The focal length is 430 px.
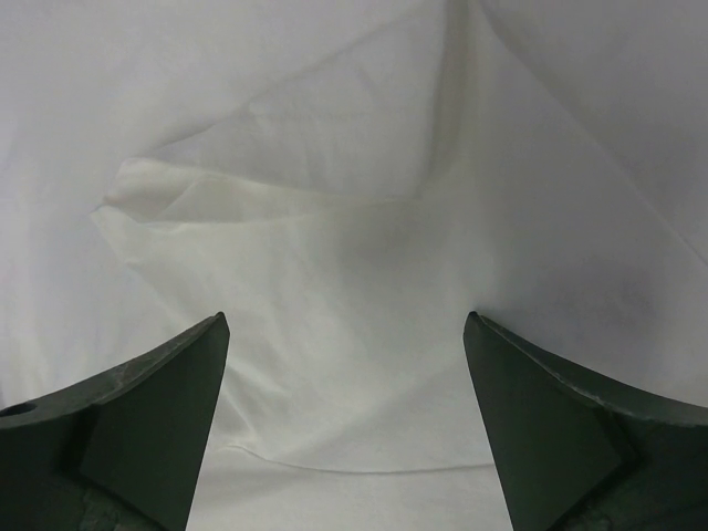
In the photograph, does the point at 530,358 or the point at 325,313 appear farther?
the point at 325,313

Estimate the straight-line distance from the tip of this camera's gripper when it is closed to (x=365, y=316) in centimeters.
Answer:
2.3

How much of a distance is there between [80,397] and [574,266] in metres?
0.131

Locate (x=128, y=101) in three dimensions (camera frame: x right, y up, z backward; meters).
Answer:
(-0.105, 0.077, -0.201)

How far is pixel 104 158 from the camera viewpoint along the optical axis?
21.9cm

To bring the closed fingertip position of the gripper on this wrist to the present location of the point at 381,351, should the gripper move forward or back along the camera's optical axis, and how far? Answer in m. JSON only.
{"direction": "forward", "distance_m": 0.023}

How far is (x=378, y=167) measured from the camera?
152 millimetres

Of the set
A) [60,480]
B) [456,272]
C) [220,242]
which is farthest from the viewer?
[220,242]

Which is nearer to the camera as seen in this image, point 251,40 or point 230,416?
point 251,40

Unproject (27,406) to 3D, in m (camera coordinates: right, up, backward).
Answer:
(-0.057, -0.025, -0.075)

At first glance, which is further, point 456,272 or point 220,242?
point 220,242

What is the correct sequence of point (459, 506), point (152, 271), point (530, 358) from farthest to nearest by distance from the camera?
point (152, 271) > point (459, 506) > point (530, 358)

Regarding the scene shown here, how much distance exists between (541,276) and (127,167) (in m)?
0.195

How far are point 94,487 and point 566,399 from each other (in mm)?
87

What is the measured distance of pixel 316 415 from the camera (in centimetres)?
19.7

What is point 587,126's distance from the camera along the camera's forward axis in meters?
0.120

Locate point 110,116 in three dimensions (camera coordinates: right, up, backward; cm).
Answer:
(-11.8, 7.3, -21.0)

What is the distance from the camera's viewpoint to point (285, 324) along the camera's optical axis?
191 millimetres

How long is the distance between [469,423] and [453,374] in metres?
0.020

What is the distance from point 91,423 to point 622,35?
149 mm

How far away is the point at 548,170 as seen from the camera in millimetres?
128

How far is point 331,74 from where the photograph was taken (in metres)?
0.151

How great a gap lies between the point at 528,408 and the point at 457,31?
10.8 centimetres

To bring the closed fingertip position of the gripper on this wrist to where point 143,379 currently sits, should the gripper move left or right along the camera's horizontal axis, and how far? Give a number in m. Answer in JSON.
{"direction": "left", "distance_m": 0.042}

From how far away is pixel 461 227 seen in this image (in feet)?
0.472

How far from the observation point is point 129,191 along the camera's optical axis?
21.5 centimetres

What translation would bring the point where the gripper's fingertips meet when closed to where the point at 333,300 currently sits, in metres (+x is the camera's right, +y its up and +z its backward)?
(-0.006, 0.007, -0.027)
